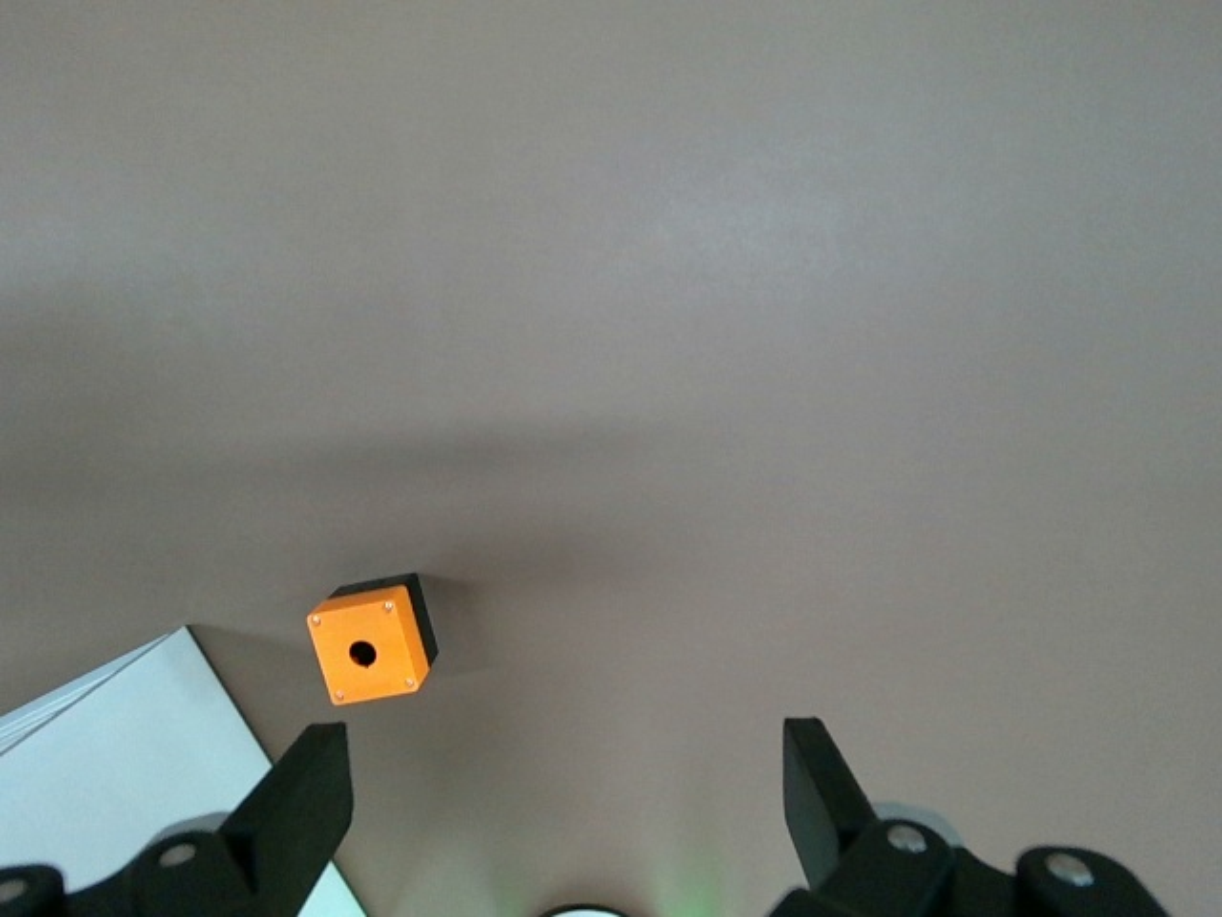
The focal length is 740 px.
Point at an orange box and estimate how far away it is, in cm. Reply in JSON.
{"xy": [371, 631], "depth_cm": 57.4}
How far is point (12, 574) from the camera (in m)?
0.635
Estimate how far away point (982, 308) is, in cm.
56.7
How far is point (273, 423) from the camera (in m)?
0.603
